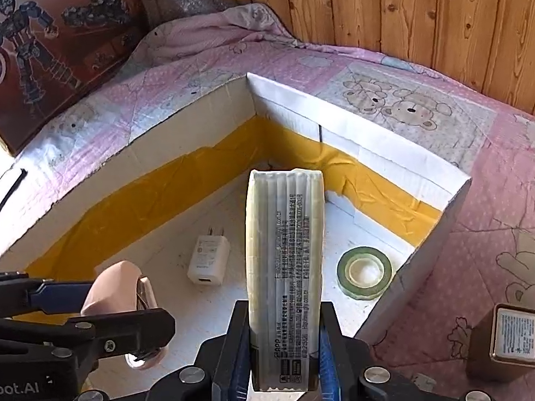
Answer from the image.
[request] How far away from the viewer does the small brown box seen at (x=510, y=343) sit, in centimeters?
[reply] 18.5 cm
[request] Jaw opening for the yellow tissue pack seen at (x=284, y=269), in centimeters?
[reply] 2.4 cm
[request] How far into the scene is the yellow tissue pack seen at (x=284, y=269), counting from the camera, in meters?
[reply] 0.104 m
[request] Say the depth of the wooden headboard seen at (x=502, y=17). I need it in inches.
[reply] 12.8 in
